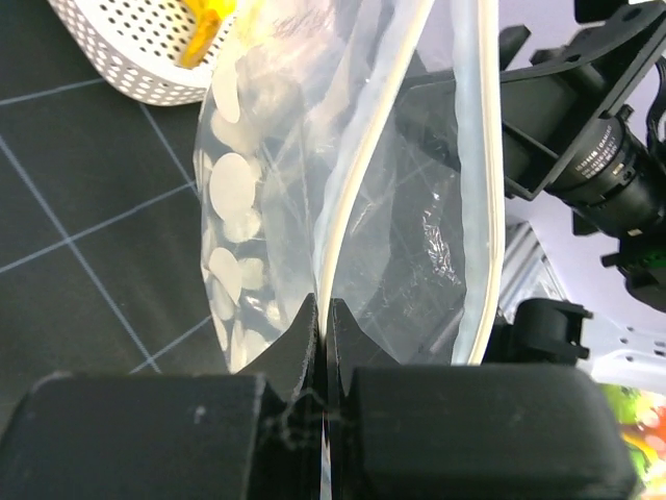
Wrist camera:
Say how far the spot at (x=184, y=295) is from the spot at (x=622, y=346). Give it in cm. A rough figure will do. 42
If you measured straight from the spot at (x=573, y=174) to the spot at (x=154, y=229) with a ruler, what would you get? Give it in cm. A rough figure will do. 31
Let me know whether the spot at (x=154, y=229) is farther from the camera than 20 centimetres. yep
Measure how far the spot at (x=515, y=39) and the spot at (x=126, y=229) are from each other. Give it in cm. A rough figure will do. 31
